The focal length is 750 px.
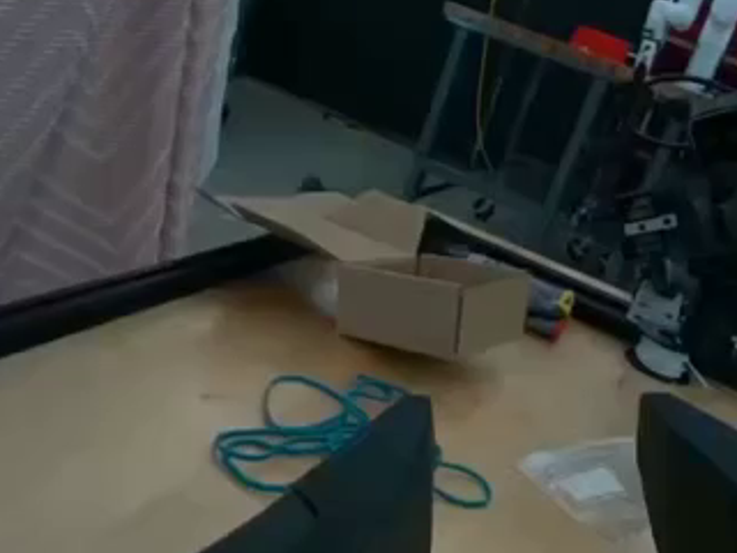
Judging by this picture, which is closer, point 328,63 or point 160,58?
point 160,58

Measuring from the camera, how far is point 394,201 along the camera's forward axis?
0.67 meters

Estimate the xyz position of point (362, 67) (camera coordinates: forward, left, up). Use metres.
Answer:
(4.065, 0.017, 1.116)

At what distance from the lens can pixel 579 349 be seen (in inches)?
25.95

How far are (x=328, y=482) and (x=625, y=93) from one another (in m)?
3.00

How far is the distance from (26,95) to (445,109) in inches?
107.17

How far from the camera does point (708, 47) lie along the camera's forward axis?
97.97 inches

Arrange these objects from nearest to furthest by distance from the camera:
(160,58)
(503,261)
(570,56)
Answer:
(503,261)
(160,58)
(570,56)

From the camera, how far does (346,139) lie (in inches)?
159.87

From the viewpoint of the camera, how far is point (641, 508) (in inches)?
17.44

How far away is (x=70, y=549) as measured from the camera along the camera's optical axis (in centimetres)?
30.9

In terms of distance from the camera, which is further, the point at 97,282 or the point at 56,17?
the point at 56,17

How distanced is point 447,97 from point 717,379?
122.52 inches

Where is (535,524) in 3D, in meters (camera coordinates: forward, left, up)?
(0.399, -0.092, -0.137)

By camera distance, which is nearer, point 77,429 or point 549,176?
point 77,429

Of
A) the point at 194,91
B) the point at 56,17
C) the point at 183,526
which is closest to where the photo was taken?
the point at 183,526

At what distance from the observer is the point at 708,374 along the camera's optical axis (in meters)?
0.69

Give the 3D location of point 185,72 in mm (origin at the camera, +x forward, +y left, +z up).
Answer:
(1433, 328, 373)

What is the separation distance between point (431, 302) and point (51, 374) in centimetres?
22.6

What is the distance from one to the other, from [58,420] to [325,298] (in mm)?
260

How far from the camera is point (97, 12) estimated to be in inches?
46.61

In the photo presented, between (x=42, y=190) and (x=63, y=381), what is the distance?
954 millimetres

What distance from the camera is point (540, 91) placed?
3.46m
